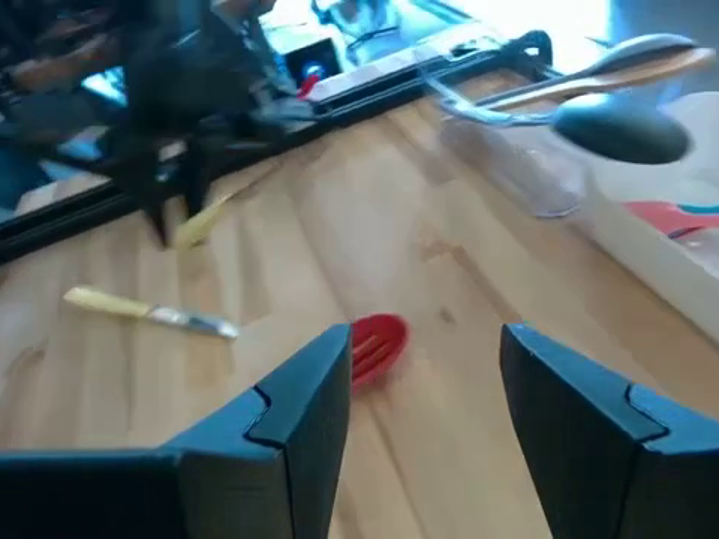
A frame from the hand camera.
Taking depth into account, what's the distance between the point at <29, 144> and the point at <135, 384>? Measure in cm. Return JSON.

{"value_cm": 21.1}

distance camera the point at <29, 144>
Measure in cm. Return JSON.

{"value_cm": 29.8}

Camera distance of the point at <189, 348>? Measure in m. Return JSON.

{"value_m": 0.437}

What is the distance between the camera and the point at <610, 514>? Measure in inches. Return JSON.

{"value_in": 2.5}

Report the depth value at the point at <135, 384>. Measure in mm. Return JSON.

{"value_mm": 423}

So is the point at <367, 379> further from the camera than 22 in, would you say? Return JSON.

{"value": false}

